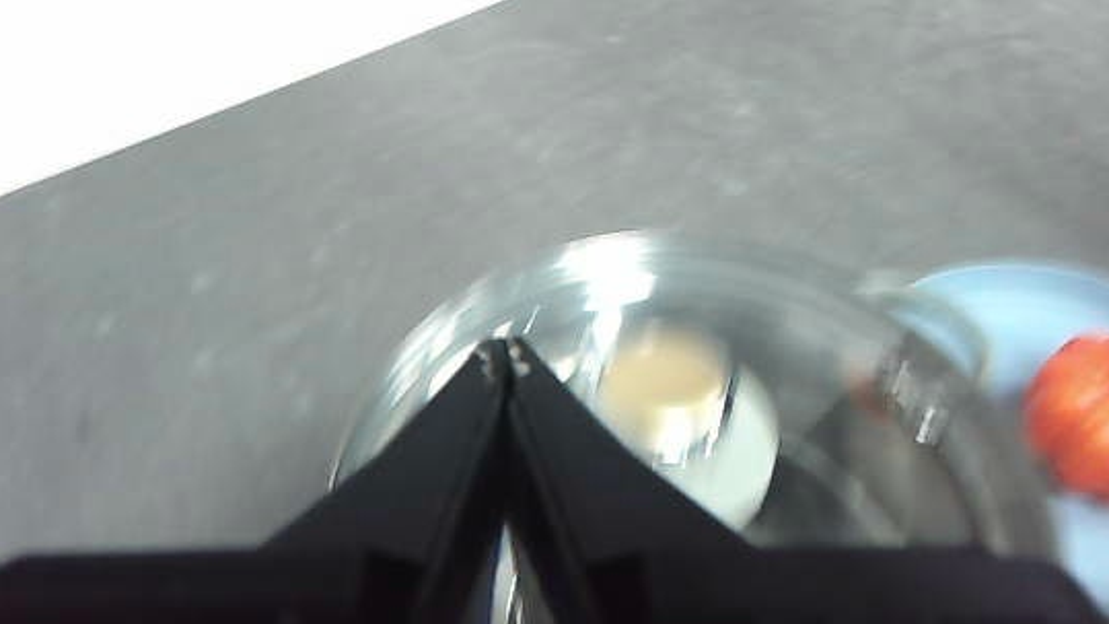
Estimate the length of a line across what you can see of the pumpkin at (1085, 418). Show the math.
True size ≈ 7.3 cm
Edge pixels: (1085, 334), (1085, 493)
Size in pixels = 493 - 334 = 159 px
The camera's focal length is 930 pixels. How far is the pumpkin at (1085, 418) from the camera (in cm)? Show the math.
Distance = focal length × true size / size in pixels = 930 × 7.3 / 159 = 42.7 cm
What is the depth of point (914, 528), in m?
0.339
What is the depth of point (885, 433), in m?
0.354
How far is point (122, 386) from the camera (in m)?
0.575
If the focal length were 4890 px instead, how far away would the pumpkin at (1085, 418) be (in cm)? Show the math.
Distance = focal length × true size / size in pixels = 4890 × 7.3 / 159 = 224.5 cm
